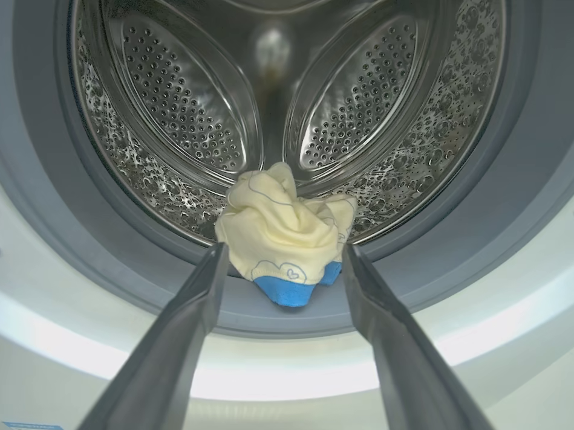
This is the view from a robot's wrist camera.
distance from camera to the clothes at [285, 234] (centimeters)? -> 24.3
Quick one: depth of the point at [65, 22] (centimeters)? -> 13.9
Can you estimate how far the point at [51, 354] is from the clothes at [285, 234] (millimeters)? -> 199
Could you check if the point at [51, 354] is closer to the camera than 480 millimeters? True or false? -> true
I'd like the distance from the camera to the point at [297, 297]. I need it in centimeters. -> 25.2
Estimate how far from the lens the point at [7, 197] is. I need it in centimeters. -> 15.0
